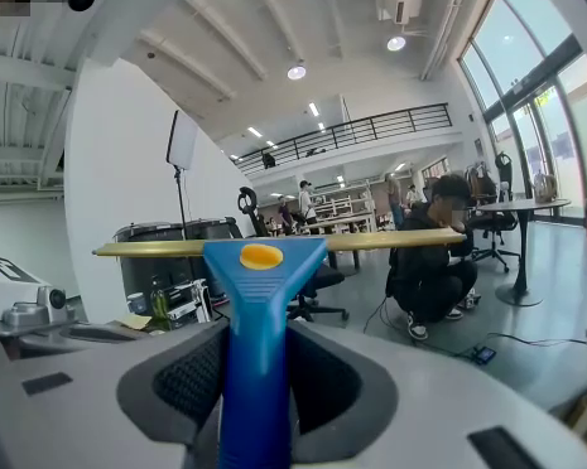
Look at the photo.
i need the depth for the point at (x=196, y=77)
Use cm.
452.9 cm
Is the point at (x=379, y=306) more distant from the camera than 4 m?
no
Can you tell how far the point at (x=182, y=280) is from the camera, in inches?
60.7 in
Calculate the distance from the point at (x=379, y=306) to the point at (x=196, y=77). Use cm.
736.2 cm
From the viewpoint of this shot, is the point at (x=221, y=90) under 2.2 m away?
no
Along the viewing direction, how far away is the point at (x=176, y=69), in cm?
393.1 cm
